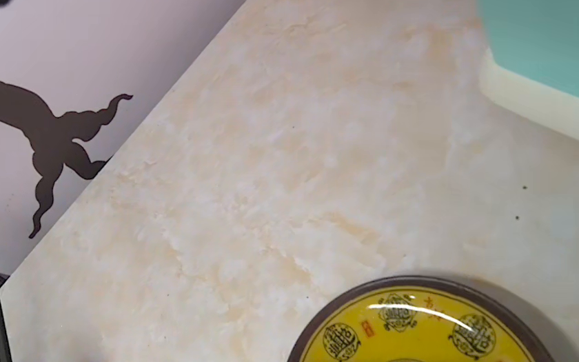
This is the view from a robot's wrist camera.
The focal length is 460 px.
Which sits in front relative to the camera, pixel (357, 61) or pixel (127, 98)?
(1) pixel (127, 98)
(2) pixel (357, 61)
(2) pixel (357, 61)
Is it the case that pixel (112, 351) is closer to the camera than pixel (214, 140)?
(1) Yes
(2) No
(1) Yes
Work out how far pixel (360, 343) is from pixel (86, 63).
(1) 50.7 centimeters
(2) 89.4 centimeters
(1) 50.7 centimeters
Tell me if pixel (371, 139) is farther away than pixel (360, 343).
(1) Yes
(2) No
(1) Yes
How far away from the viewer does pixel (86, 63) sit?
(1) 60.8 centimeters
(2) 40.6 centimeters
(1) 60.8 centimeters
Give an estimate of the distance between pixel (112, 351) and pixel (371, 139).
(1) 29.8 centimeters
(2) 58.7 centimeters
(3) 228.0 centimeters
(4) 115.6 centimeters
(1) 29.8 centimeters
